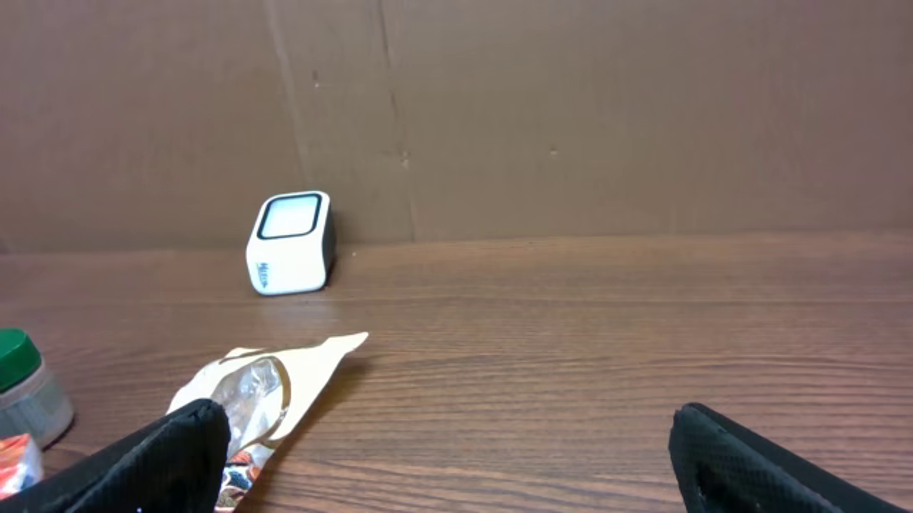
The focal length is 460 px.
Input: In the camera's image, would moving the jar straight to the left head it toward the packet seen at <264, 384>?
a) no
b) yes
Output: a) no
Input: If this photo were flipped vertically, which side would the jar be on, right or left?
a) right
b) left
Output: b) left
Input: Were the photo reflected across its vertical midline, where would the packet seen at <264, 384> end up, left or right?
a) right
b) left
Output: a) right
